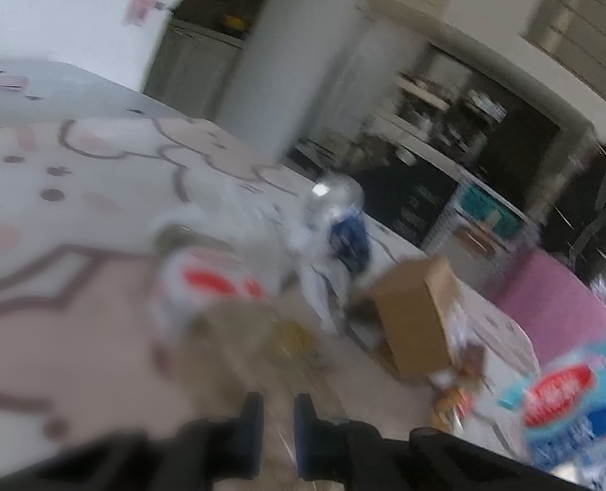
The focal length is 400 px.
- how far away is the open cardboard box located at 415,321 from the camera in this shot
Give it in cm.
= 30.6
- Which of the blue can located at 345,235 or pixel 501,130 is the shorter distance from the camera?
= blue can located at 345,235
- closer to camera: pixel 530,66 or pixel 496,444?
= pixel 496,444
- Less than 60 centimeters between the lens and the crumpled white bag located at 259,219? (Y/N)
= Y
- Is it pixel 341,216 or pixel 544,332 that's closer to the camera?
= pixel 341,216
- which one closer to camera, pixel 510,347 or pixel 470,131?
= pixel 510,347
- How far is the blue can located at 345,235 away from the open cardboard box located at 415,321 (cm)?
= 10.6
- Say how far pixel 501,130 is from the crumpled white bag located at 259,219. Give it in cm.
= 228.8
